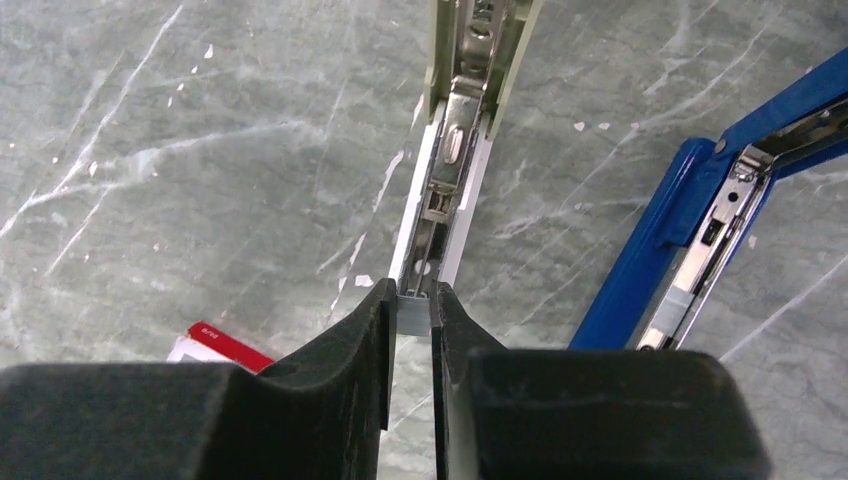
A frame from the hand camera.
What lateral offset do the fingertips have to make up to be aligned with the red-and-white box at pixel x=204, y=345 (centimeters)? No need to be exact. Something like 10 cm to the left.
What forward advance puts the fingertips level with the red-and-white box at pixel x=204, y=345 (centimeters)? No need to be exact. Looks like 1 cm.
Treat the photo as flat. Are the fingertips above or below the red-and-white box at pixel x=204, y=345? The fingertips appear above the red-and-white box at pixel x=204, y=345 in the photo.
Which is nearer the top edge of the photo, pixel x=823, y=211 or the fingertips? Pixel x=823, y=211 is nearer the top of the photo than the fingertips.
